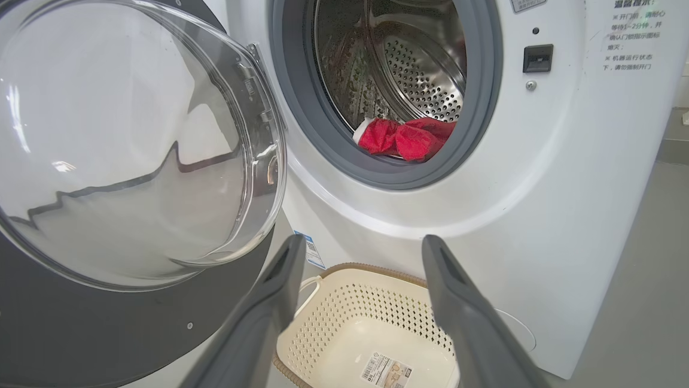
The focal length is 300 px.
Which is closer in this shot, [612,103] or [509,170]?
[612,103]

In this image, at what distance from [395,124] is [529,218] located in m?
0.260

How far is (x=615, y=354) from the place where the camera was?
391 mm

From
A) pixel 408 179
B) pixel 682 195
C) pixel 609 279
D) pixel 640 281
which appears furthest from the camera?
pixel 682 195

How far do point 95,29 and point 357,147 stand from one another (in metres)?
0.349

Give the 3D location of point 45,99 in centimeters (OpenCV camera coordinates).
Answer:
(-20.4, -6.5, 19.6)

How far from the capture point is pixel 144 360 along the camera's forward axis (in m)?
0.268

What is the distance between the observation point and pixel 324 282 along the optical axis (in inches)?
20.81

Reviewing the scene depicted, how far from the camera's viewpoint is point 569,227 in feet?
0.872

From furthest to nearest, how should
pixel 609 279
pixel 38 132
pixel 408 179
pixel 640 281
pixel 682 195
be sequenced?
1. pixel 682 195
2. pixel 640 281
3. pixel 408 179
4. pixel 609 279
5. pixel 38 132

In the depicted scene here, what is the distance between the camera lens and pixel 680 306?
1.348ft

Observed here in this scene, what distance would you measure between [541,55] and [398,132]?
0.232 meters

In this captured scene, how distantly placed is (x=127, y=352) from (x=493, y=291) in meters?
0.409

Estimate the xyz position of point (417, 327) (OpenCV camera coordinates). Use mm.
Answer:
(129, 236, 505)

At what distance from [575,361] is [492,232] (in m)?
0.212

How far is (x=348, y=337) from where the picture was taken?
0.551m

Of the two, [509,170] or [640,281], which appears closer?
[509,170]

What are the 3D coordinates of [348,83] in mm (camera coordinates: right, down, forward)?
(9, -220, 581)

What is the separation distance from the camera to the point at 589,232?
25.6cm

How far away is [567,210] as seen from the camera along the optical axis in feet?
0.848

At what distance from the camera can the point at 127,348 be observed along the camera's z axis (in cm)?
25.5

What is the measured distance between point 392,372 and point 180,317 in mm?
344

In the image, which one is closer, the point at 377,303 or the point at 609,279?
the point at 609,279
